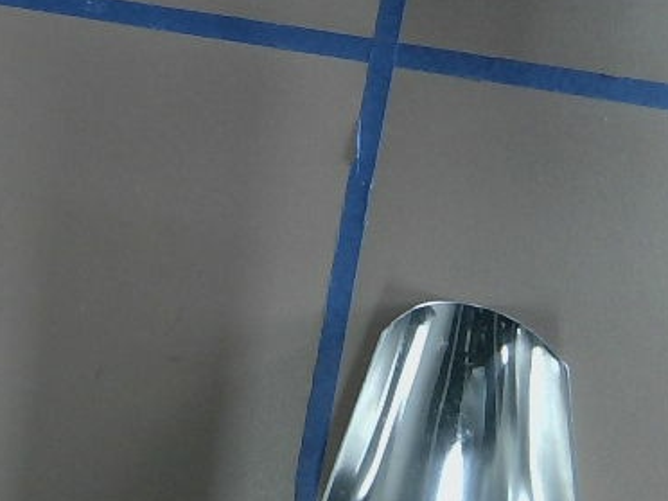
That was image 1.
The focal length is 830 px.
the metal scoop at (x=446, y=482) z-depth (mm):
326
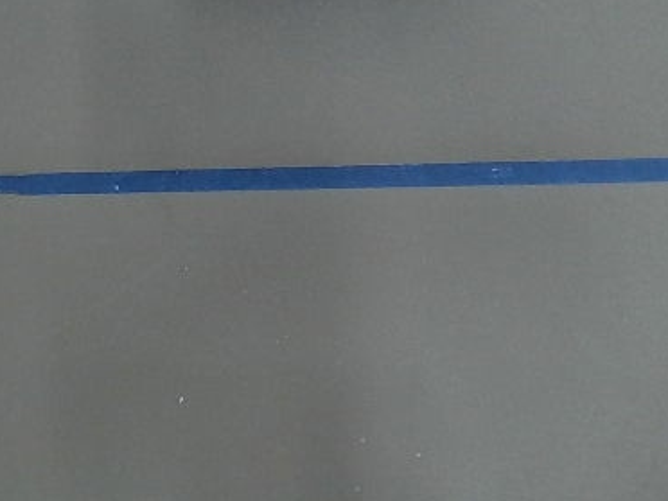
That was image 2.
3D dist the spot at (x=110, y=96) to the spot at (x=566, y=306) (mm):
217
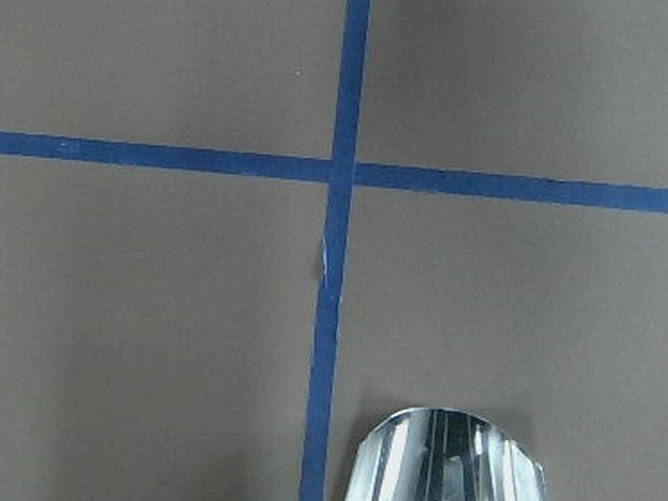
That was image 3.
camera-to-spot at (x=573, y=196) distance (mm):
356
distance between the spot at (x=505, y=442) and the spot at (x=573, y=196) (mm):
104
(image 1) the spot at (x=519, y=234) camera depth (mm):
340
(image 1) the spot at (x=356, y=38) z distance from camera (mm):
332
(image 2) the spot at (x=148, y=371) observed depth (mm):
362
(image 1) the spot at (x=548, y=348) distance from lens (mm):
338
